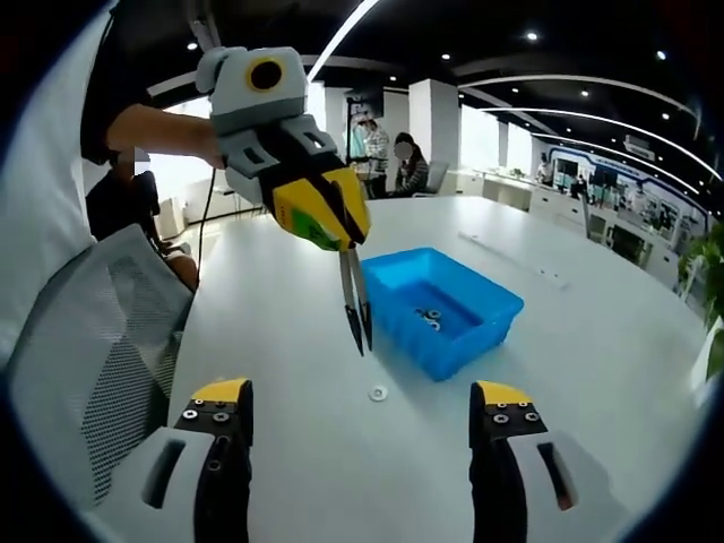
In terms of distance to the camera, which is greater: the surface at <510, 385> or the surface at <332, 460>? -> The surface at <510, 385> is further.
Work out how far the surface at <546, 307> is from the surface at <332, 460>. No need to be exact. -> I'd say 13 inches.
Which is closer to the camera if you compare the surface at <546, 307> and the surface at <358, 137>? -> I'd say the surface at <546, 307>.
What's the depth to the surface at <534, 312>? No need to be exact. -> Maybe 11 inches.
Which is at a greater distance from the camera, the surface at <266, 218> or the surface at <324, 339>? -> The more distant is the surface at <266, 218>.
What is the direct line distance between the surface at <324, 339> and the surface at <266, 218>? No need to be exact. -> It's about 23 inches.
